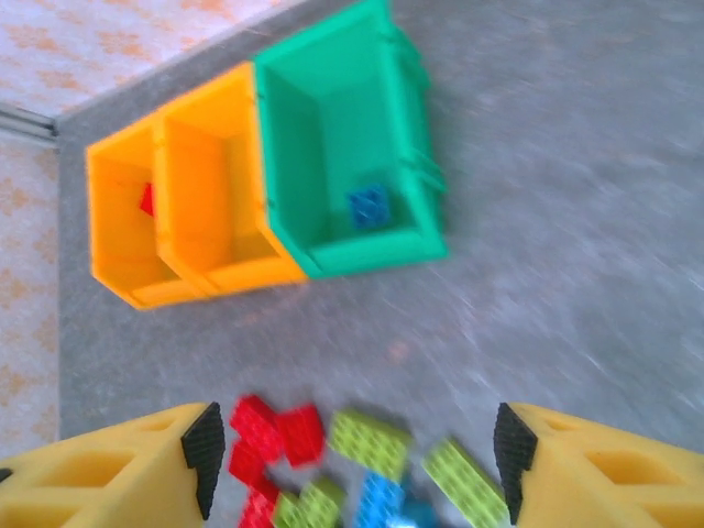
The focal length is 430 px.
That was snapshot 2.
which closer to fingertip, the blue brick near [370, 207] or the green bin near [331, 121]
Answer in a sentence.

The blue brick is nearer.

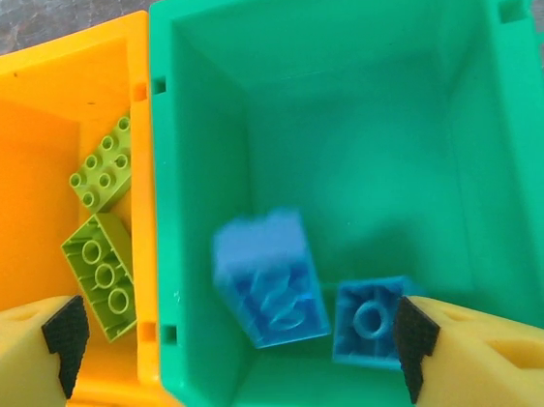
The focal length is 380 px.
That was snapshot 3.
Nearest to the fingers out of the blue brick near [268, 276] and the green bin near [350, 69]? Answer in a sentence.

Closer one's the blue brick.

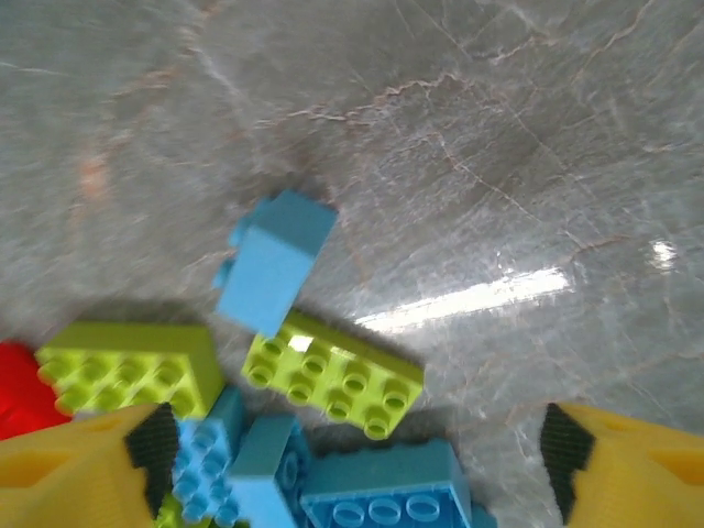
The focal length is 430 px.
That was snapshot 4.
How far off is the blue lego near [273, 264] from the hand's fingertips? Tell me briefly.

Estimated at 4.6 centimeters.

